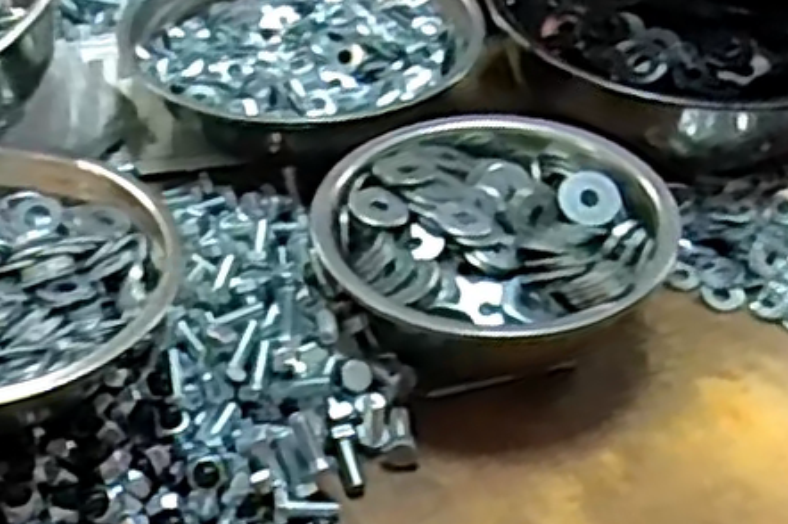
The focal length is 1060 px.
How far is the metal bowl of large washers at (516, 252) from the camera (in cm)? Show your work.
Edge pixels: (310, 247), (679, 247)
Real span ≈ 19.1 cm
Span in pixels = 679 − 310 = 369 px
Distance = focal length × real span / span in pixels = 1060 × 19.1 / 369 = 54.9 cm
